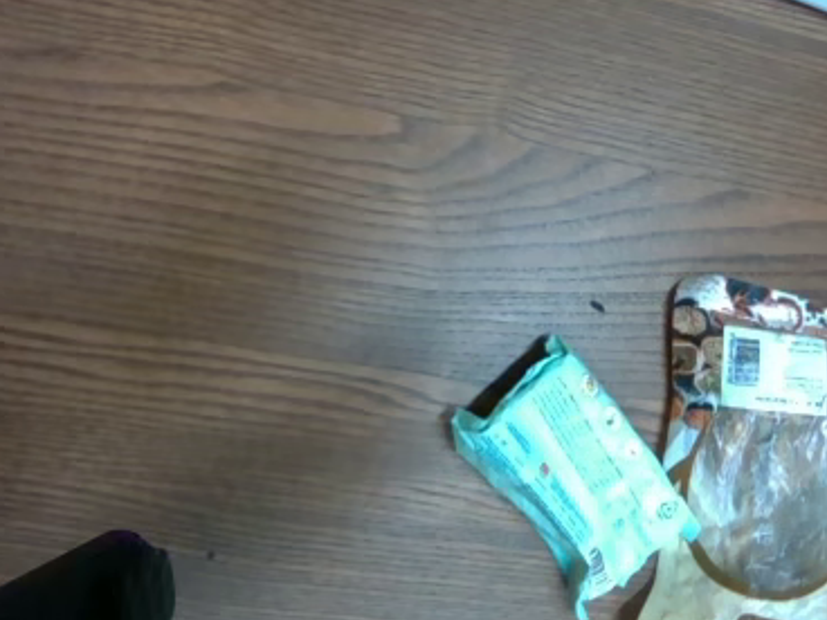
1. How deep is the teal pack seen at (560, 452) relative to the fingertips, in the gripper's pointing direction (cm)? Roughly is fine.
It's 21 cm.
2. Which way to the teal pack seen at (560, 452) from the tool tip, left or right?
Should be right.
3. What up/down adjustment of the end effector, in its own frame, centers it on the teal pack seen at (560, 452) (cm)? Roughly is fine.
You'd move 13 cm down.
